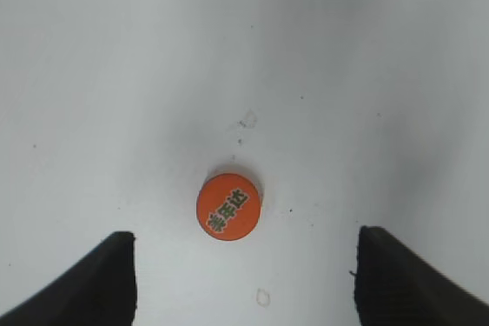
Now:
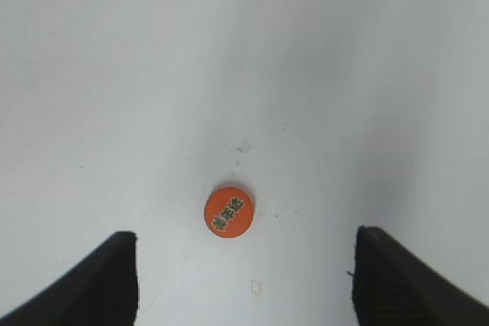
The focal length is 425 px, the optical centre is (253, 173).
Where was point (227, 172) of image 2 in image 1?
[225, 154]
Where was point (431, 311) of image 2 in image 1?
on the gripper
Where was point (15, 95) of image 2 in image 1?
out of view
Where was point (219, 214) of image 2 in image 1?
[216, 211]
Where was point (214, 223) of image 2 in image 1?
[209, 223]
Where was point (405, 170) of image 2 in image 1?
[462, 152]
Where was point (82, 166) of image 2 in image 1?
[34, 146]
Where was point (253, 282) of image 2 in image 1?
[259, 291]
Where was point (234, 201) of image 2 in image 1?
[236, 194]
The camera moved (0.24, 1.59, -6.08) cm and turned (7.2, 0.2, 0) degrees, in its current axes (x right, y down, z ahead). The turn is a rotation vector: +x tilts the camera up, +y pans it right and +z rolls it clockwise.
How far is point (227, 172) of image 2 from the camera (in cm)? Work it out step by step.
Same point in image 1: (225, 154)
Lens distortion: small
Without the rotation = (225, 154) rotated by (-7.2, -0.2, 0) degrees = (223, 207)
Shift in y = 207 - 172 = 35 px
Pixels from centre = 207 - 173 = 34 px
Depth = (focal length * move down - pixels from centre * move ahead) / shift = (425 * 1.59 - 34 * (-6.08)) / 35 = (675.75 - (-206.72)) / 35 = 882.47 / 35 = 25.2 cm
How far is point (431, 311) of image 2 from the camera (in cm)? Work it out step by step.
Same point in image 1: it moves with the camera, so can't triangulate
Depth ~ 7.8 cm
